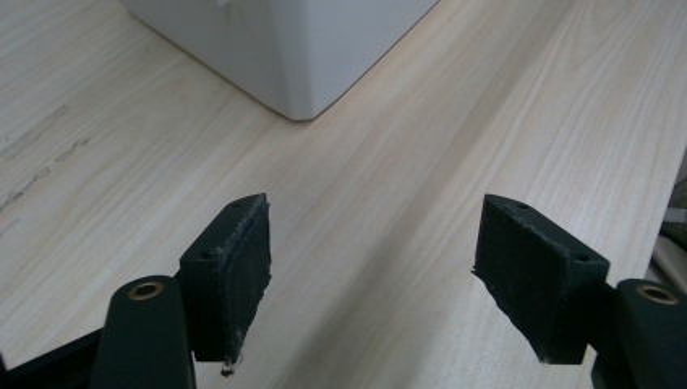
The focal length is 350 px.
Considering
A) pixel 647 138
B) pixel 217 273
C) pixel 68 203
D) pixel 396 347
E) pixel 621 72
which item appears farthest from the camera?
pixel 621 72

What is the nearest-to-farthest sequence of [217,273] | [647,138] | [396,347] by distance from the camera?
1. [217,273]
2. [396,347]
3. [647,138]

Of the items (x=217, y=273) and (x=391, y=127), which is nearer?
(x=217, y=273)

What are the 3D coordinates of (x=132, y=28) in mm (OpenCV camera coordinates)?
(-132, -103, 217)

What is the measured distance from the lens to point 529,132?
0.631 ft

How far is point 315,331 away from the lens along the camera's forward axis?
0.148m

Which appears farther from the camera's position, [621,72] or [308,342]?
[621,72]

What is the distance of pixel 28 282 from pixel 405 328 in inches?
6.54

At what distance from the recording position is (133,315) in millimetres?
60

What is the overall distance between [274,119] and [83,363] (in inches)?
5.81

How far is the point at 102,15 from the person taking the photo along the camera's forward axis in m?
0.221

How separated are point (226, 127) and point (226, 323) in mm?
139

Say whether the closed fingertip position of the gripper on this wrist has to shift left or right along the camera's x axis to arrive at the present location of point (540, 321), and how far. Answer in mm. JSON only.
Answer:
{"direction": "right", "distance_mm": 33}

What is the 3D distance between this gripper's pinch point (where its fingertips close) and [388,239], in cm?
5.4

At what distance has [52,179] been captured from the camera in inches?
6.84

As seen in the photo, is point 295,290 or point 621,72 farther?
point 621,72

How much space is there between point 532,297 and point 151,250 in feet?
0.505

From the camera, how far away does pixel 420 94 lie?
0.657 ft

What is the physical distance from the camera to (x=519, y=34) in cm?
22.4

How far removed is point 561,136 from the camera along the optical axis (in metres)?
0.192

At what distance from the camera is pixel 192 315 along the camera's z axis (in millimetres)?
70

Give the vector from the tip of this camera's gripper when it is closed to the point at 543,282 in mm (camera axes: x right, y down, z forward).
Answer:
(33, 11, -39)

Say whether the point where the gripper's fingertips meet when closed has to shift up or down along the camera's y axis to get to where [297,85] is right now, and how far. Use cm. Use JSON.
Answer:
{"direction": "up", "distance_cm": 5.7}

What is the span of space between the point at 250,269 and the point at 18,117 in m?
0.194

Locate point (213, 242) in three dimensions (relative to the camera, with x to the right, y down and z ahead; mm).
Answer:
(-28, 10, 75)

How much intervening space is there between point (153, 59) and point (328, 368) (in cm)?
19.5

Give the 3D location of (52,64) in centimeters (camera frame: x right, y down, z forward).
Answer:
(-17.0, -7.7, 20.4)
